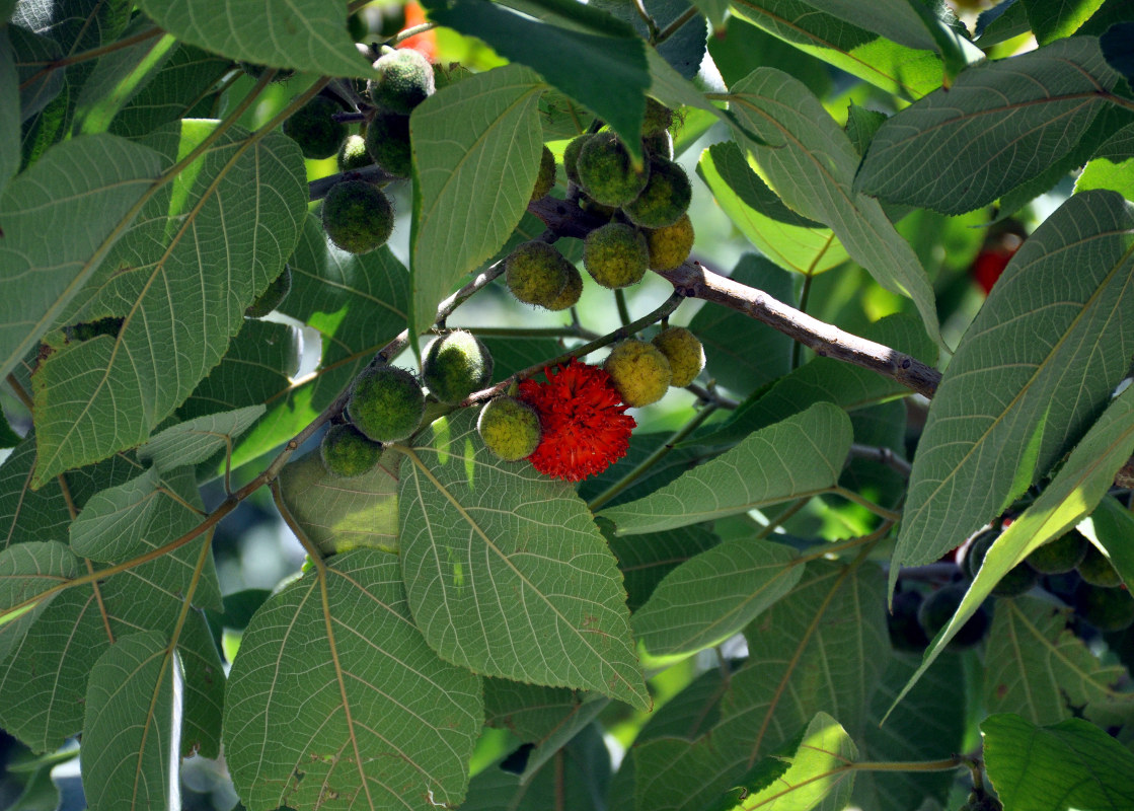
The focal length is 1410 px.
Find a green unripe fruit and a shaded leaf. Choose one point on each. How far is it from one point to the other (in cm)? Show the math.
Green unripe fruit: at (386, 403), depth ≈ 37.0 cm
Shaded leaf: at (512, 569), depth ≈ 38.8 cm
Difference in the image plane ≈ 5.6 cm
Depth difference = 38.8 − 37.0 = 1.8 cm
Total distance = √(difference in the image plane² + depth difference²) = √(5.6² + 1.8²) = 5.9 cm
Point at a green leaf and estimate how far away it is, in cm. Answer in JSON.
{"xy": [172, 292], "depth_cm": 37.1}
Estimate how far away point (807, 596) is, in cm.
49.1
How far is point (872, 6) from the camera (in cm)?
33.4
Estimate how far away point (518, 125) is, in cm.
33.8
